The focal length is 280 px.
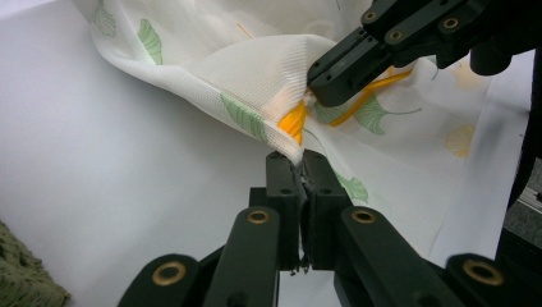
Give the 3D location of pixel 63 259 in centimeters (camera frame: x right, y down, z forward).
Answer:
(-10.6, 5.4, 14.0)

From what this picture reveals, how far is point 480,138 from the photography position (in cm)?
24.3

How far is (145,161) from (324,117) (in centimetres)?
13.5

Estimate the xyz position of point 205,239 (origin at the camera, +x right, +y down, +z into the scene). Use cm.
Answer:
(-3.7, 4.9, 15.7)

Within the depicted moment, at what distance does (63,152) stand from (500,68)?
0.300 meters

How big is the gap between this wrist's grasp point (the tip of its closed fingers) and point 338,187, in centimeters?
3.4

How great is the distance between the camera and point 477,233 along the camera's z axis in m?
0.185

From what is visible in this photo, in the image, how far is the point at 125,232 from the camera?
0.153 metres

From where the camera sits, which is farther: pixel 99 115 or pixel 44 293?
pixel 99 115

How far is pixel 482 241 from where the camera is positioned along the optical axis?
0.182 m

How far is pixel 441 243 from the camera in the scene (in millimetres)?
177

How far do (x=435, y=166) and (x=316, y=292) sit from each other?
14.1 cm

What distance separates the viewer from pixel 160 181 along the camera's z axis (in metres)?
0.176

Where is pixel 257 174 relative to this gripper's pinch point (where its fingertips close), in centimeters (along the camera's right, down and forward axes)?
(-1.9, 0.7, 7.6)

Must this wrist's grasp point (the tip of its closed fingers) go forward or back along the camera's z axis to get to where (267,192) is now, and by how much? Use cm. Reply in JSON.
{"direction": "back", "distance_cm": 3.3}

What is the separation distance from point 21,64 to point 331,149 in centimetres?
25.5

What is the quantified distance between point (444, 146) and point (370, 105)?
0.230 feet

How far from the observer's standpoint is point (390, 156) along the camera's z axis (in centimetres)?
21.7

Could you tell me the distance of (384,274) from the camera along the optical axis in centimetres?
5.2

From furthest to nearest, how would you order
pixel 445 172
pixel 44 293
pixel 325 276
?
pixel 445 172, pixel 325 276, pixel 44 293

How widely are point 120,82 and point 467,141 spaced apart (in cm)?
29.8

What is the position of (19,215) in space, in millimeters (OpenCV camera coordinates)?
(-137, 34, 151)

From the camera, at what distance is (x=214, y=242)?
157 mm

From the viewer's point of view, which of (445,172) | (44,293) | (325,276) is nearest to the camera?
(44,293)

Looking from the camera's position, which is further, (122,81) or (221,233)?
(122,81)

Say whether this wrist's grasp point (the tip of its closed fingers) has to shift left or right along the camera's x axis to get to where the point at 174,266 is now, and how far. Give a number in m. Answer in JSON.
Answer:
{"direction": "left", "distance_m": 0.030}

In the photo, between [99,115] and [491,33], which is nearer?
[491,33]
